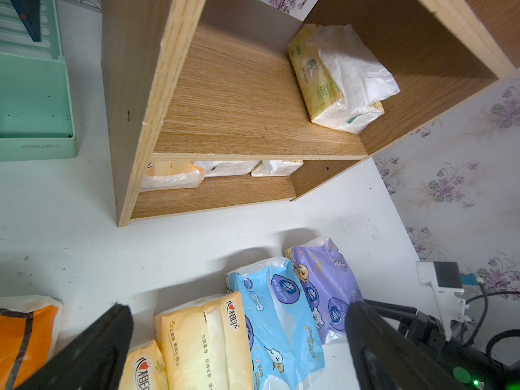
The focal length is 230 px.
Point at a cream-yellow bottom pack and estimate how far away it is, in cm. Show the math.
Pixel: (202, 338)
Edge pixels: (162, 353), (248, 340)
Span in pixels = √((248 - 162)² + (353 - 340)²) = 87 px
Real span ≈ 9.3 cm
Distance from the camera = focal length · real span / span in pixels = 230 · 9.3 / 87 = 24.6 cm
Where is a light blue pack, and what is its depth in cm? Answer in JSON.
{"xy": [286, 348], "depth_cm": 28.0}
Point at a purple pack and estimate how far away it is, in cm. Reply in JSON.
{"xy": [322, 269], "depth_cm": 36.6}
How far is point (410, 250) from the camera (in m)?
0.625
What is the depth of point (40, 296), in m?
0.230
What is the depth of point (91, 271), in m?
0.260
